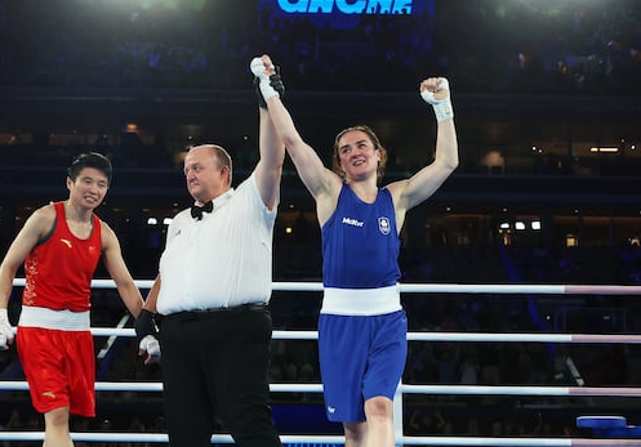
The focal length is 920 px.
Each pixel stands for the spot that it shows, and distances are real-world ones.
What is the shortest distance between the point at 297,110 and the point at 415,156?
389 cm

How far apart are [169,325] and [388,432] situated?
801 mm

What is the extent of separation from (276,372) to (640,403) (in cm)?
472

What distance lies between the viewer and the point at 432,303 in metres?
15.3

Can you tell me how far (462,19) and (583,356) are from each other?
28.9 feet

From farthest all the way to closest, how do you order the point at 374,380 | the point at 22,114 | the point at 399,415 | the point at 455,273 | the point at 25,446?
1. the point at 22,114
2. the point at 455,273
3. the point at 25,446
4. the point at 399,415
5. the point at 374,380

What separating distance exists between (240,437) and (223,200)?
2.58 ft

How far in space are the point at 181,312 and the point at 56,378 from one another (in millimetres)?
543

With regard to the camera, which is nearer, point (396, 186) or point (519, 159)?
point (396, 186)

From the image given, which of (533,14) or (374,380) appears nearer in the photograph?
(374,380)

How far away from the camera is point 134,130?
21.2m

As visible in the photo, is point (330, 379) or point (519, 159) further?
point (519, 159)

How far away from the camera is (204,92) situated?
18424 millimetres

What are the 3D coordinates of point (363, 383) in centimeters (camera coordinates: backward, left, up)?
(-300, -14, -52)

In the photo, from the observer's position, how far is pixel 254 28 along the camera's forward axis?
62.0 feet

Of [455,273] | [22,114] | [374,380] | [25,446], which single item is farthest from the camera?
[22,114]

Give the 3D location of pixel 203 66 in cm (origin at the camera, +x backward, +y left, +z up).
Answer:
(-1872, 238, 318)

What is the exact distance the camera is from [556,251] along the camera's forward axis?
17.6 m

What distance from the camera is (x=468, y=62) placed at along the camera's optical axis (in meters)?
18.9

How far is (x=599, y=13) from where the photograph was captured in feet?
65.3

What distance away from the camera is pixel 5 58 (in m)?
18.9

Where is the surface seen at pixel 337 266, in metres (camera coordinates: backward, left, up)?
(-3.04, -0.06, -0.14)

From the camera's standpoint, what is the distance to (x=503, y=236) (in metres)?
20.4
